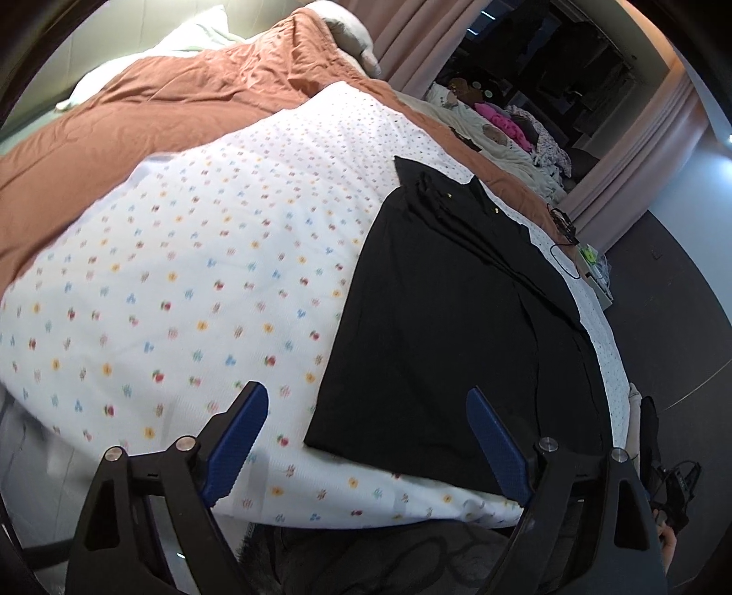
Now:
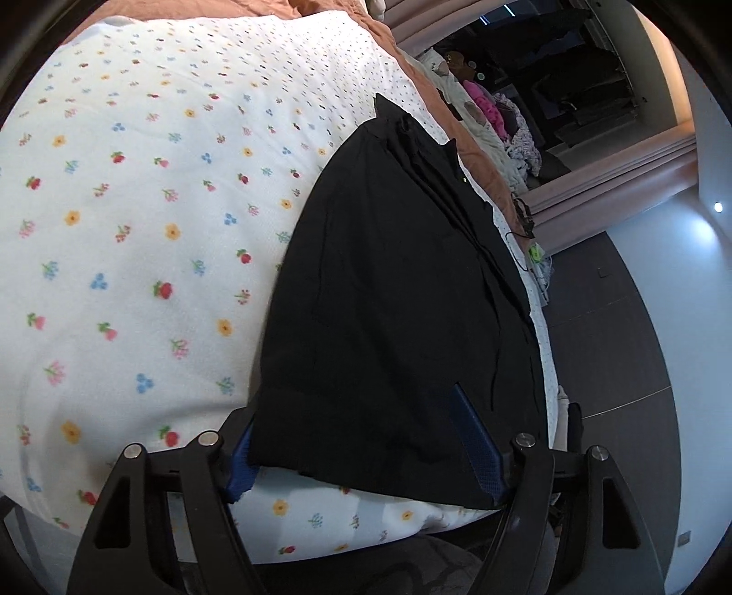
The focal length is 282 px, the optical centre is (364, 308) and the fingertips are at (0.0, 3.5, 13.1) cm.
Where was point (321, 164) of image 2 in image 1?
[357, 252]
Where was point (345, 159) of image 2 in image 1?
[374, 242]
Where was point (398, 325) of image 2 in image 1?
[428, 367]
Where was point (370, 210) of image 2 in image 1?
[399, 282]
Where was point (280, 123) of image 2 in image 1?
[319, 228]
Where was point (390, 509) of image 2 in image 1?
[433, 492]
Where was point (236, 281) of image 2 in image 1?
[312, 350]
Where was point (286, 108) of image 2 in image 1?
[320, 213]
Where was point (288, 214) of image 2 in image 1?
[339, 300]
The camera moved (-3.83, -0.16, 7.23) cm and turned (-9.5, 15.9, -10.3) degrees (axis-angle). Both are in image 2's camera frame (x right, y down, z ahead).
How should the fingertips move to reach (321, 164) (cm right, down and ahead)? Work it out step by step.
In image 1: (357, 252)
Lens distortion: too large to triangulate
Depth by eye ~ 20.0 cm
Right of the camera ~ -3.4 cm
Down from the camera ~ -11.4 cm
Offset = (right, down, depth) - fingertips = (-3.4, -11.4, 20.0) - (0.0, 3.5, 13.1) = (-3.4, -14.9, 6.9) cm
Between the fingers? no
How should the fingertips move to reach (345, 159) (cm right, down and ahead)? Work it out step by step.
In image 1: (374, 242)
Lens distortion: too large to triangulate
Depth by eye ~ 21.6 cm
Right of the camera ~ -1.6 cm
Down from the camera ~ -12.7 cm
Offset = (right, down, depth) - fingertips = (-1.6, -12.7, 21.6) - (0.0, 3.5, 13.1) = (-1.6, -16.2, 8.5) cm
Between the fingers? no
